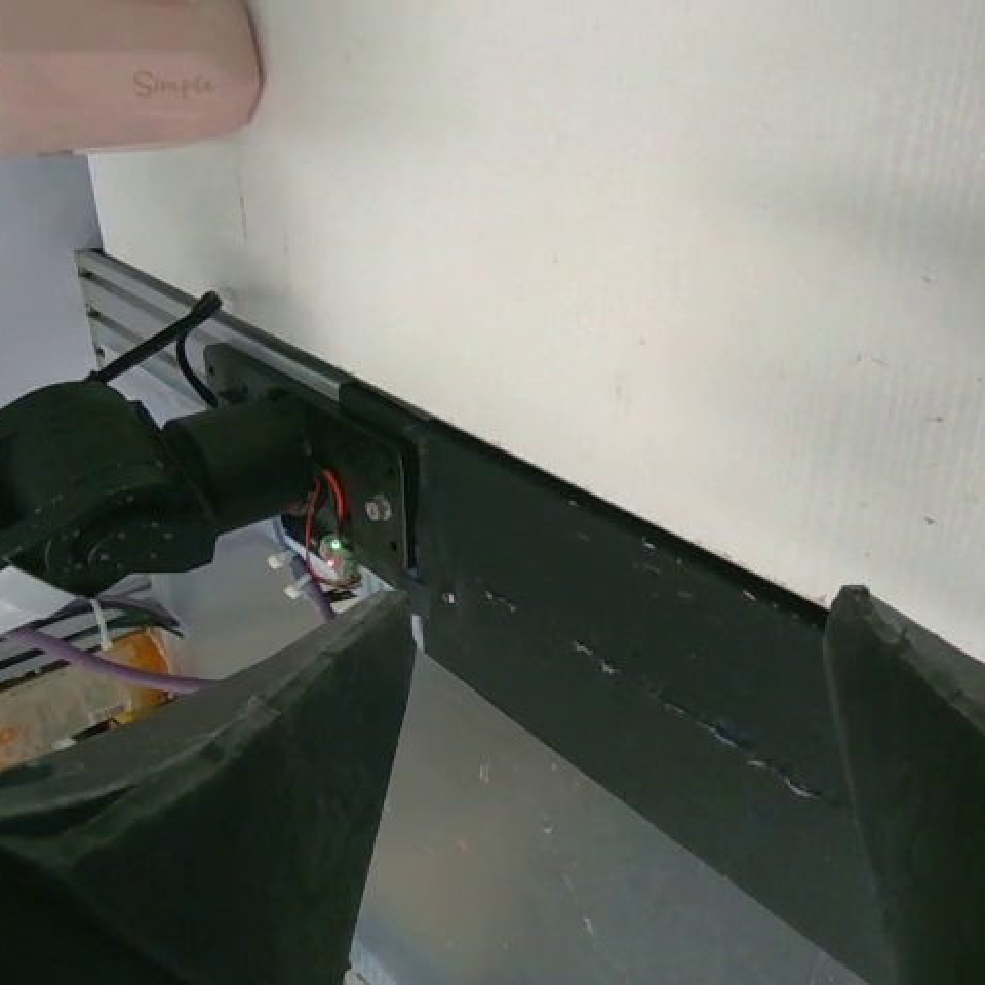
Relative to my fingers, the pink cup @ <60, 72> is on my left.
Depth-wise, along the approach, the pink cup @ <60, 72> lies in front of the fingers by 25.5 cm.
